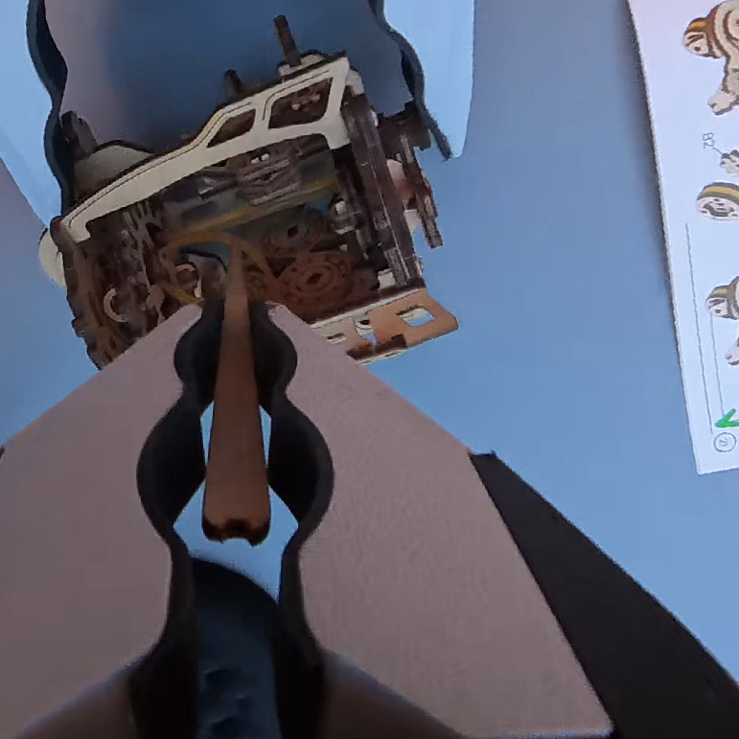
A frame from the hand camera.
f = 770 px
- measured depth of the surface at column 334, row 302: 19.2 centimeters
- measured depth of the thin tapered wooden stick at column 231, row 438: 11.1 centimeters
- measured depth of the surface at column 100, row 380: 10.4 centimeters
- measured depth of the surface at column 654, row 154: 23.5 centimeters
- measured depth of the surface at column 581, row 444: 26.3 centimeters
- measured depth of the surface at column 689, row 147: 23.1 centimeters
